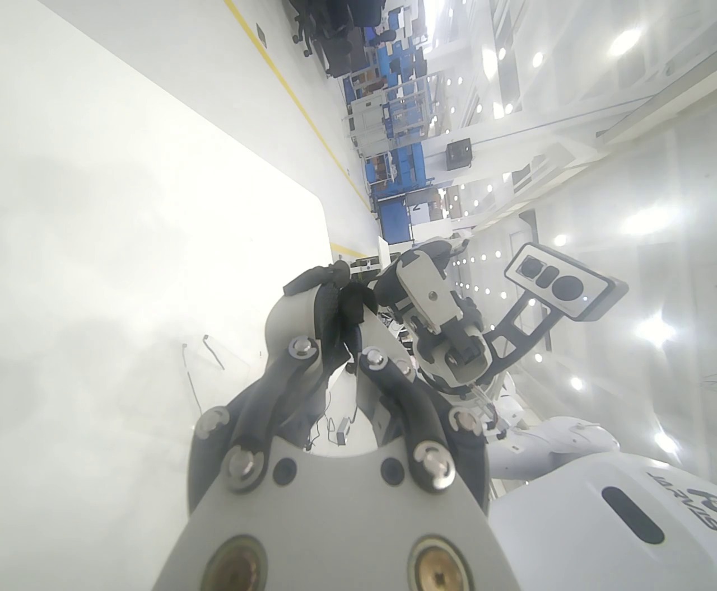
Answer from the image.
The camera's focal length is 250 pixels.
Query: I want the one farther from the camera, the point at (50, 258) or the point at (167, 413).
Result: point at (167, 413)
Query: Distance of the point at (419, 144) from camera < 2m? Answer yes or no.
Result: No.
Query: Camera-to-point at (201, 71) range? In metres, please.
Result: 1.31
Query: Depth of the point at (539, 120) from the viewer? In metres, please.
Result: 4.14
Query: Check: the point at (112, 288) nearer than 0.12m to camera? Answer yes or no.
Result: No.
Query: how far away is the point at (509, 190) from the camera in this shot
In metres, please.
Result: 5.54
